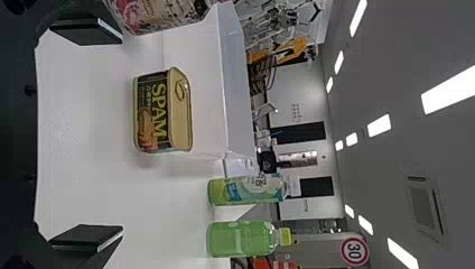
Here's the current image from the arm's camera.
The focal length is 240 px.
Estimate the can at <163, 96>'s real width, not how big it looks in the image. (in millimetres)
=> Somewhere near 73 millimetres.
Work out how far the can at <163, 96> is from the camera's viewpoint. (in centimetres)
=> Depth: 27.8 centimetres.
